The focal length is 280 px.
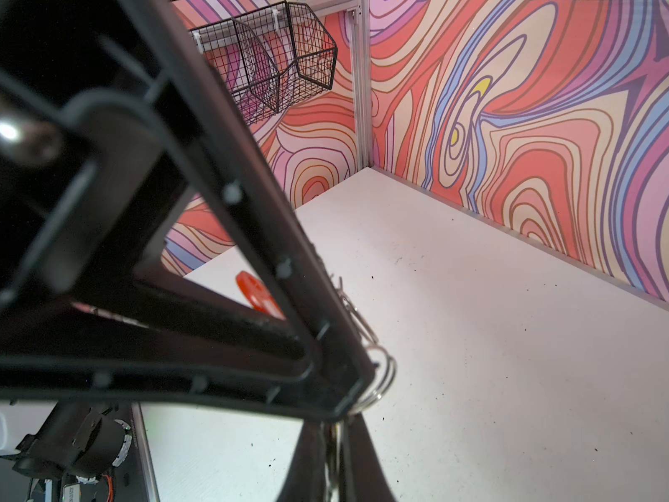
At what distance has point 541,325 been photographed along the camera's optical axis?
0.45 meters

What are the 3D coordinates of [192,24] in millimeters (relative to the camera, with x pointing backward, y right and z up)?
(-470, -242, 362)

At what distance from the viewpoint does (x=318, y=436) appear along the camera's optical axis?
0.07 m

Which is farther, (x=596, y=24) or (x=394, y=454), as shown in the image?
(x=596, y=24)

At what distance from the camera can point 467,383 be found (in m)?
0.40

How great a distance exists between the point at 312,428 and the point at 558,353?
48.4 cm

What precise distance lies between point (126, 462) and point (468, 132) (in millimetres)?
796

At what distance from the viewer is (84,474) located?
1.142ft

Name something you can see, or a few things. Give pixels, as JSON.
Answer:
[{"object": "red tag", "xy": [256, 295]}]

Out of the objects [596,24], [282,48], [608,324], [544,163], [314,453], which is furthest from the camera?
[282,48]

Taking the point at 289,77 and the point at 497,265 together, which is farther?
the point at 289,77

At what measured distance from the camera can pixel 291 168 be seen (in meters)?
0.74

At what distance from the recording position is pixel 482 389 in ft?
1.30

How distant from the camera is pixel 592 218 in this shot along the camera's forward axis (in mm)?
498

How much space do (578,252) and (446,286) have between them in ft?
0.85

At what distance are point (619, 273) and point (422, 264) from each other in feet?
1.08

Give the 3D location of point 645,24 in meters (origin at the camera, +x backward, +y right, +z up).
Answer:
(-0.364, 0.390, 0.267)

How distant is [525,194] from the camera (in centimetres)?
56.6
